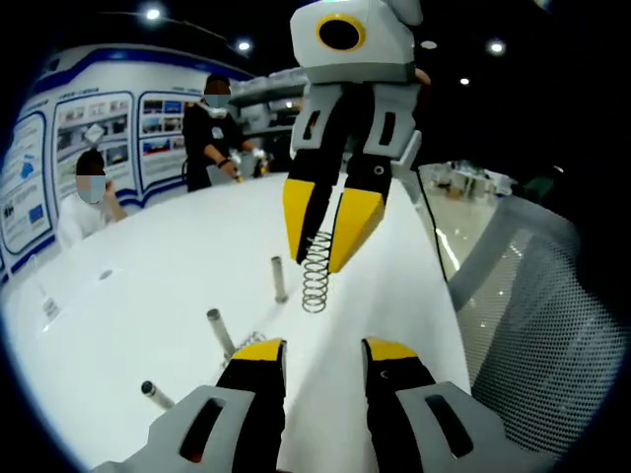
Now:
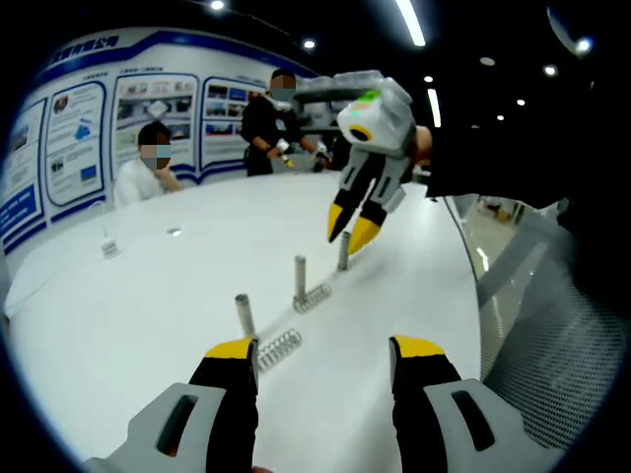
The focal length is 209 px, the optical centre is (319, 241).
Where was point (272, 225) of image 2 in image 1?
[202, 251]
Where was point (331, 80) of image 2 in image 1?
[267, 80]
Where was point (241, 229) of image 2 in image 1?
[169, 262]
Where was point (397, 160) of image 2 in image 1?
moved
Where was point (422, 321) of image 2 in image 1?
hidden
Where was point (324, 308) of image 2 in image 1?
hidden
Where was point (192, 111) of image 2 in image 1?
[129, 131]
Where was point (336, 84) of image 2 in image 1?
[273, 83]
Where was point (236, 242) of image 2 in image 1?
[163, 282]
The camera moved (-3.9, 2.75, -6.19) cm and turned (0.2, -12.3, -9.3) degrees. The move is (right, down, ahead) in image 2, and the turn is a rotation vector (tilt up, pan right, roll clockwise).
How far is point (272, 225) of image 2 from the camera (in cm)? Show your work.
Match in image 1: (202, 251)
Lens distortion: too large to triangulate
Estimated depth ≈ 46.5 cm
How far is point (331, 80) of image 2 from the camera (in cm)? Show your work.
Match in image 1: (267, 80)
Lens distortion: too large to triangulate
Estimated depth ≈ 206.7 cm
